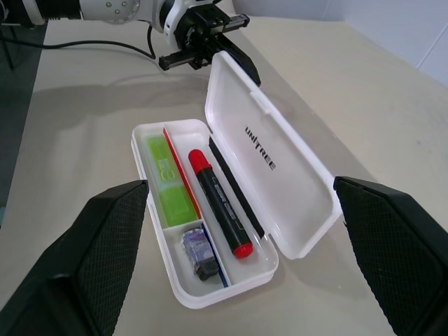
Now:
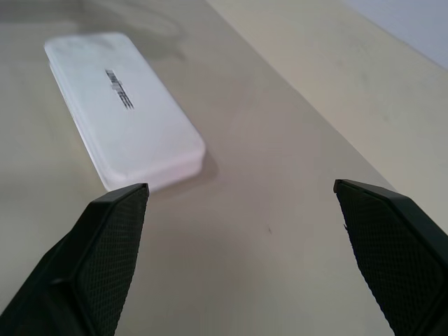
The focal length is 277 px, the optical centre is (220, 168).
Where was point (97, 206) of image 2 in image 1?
on the gripper
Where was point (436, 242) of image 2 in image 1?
on the gripper
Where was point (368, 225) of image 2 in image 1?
on the gripper
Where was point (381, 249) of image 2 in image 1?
on the gripper
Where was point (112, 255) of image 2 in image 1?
on the gripper
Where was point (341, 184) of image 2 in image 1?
on the gripper
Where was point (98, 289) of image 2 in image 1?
on the gripper
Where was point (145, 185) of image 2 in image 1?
on the gripper
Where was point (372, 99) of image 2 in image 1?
out of view
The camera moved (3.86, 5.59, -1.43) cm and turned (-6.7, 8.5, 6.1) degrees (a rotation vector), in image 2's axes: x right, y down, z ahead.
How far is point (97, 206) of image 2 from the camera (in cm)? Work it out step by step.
Match in image 1: it moves with the camera, so can't triangulate
Estimated depth ≈ 7.2 cm
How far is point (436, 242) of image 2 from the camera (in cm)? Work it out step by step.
Match in image 1: it moves with the camera, so can't triangulate
Estimated depth ≈ 6.0 cm
